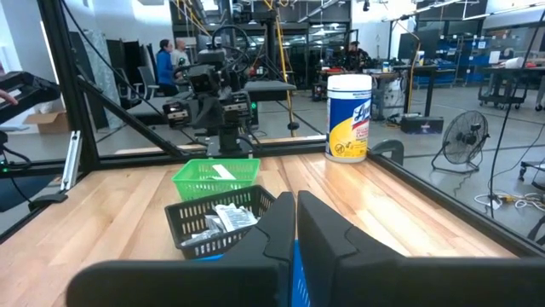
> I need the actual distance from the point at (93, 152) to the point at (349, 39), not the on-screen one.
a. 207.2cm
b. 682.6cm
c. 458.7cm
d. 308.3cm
c. 458.7cm
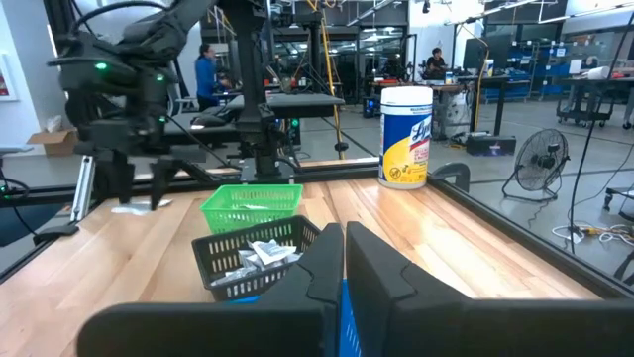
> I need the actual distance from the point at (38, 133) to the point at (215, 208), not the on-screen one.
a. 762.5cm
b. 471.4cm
b. 471.4cm
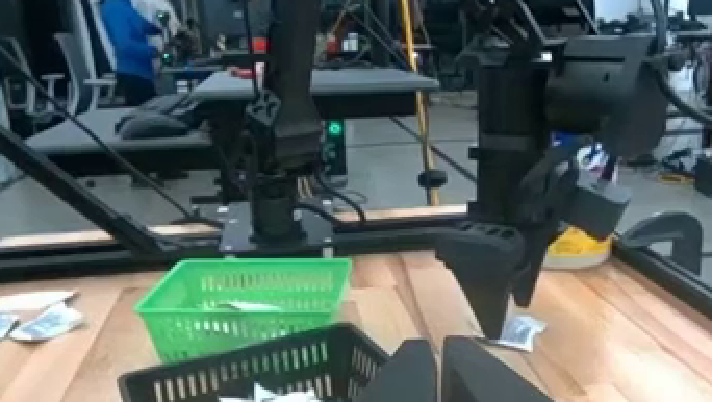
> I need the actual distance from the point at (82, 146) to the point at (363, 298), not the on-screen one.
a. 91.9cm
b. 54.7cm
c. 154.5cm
b. 54.7cm
